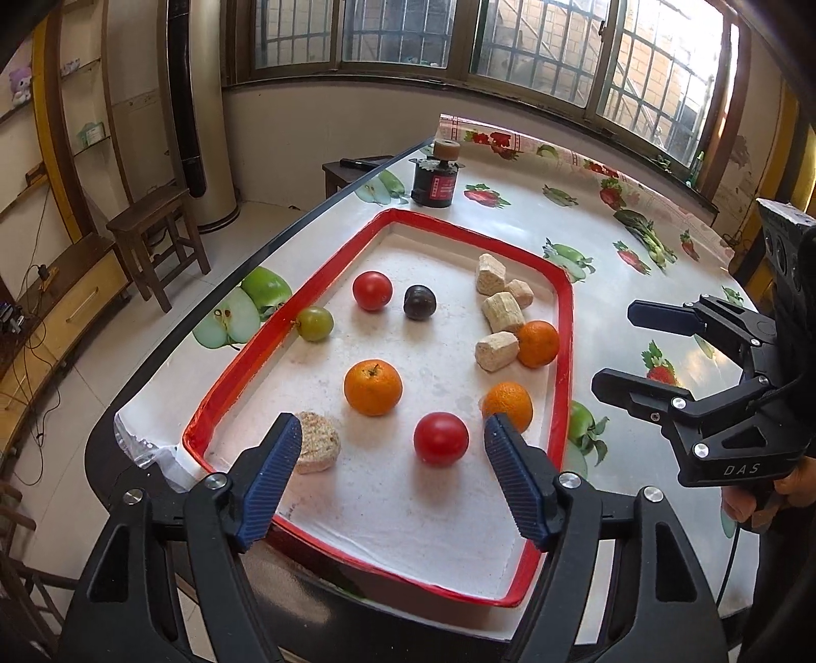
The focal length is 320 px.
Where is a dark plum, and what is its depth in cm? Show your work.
Location: (420, 301)
Endpoints: (418, 321), (422, 285)
Size in the image = √((422 - 418)² + (321 - 285)²) = 36 px
Actual size ≈ 2.9 cm
Depth = focal length · actual size / size in the image = 320 · 2.9 / 36 = 25.8 cm
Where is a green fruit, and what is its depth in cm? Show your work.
Location: (315, 324)
Endpoints: (301, 337), (327, 310)
Size in the image = √((327 - 301)² + (337 - 310)²) = 37 px
Actual size ≈ 2.7 cm
Depth = focal length · actual size / size in the image = 320 · 2.7 / 37 = 23.4 cm
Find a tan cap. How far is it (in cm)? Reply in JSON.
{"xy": [446, 150], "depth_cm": 34.6}
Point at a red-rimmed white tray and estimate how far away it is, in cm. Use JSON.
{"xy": [563, 326], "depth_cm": 24.7}
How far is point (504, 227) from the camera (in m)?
0.388
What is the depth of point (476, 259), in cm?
32.1
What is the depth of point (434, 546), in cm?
14.6
